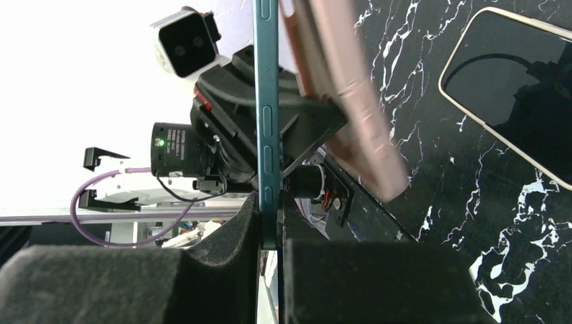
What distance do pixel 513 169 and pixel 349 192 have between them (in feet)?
0.816

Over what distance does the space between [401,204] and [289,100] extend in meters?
0.221

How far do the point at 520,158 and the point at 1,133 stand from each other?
90.0 centimetres

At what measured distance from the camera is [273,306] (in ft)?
2.866

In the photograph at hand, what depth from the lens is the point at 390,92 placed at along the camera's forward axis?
1.196ft

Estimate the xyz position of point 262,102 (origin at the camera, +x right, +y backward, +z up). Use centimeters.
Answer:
(-0.9, -10.5, 2.3)

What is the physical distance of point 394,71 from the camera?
0.360 meters

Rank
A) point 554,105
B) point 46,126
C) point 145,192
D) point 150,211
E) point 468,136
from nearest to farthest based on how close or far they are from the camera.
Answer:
1. point 554,105
2. point 468,136
3. point 145,192
4. point 46,126
5. point 150,211

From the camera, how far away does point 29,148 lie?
65.7cm

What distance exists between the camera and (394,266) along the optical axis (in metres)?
0.033

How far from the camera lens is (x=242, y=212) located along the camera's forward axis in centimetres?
11.4

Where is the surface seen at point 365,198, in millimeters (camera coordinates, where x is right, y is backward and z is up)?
(113, -417, -48)

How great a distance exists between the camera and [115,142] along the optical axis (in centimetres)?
69.5

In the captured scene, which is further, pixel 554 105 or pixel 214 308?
pixel 554 105

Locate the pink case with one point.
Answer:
[351,101]

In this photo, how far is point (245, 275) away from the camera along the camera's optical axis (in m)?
0.085

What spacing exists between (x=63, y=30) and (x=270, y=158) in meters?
0.714

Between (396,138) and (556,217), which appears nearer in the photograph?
(556,217)
